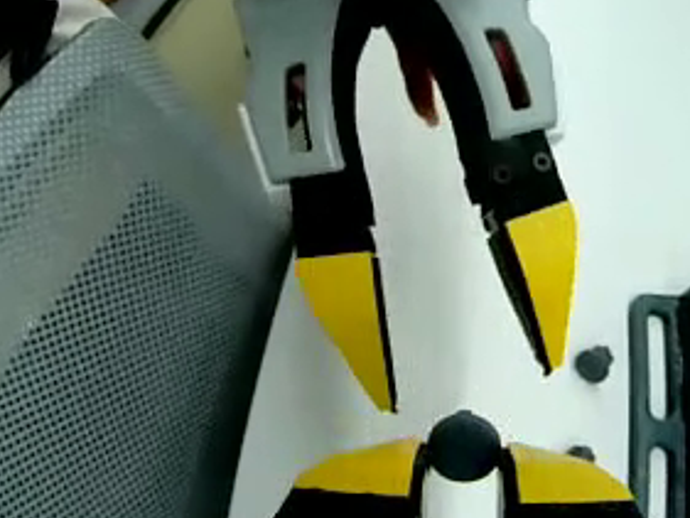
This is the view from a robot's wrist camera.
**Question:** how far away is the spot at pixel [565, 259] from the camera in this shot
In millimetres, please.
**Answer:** 136 millimetres

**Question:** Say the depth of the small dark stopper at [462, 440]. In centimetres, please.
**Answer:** 12.0 centimetres

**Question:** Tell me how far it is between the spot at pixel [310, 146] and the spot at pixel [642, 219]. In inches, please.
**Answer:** 8.7 inches

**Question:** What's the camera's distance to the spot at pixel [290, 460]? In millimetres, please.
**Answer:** 236 millimetres

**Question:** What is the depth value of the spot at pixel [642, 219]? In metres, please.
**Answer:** 0.268 metres

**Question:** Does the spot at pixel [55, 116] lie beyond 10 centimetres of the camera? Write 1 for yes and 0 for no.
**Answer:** 1

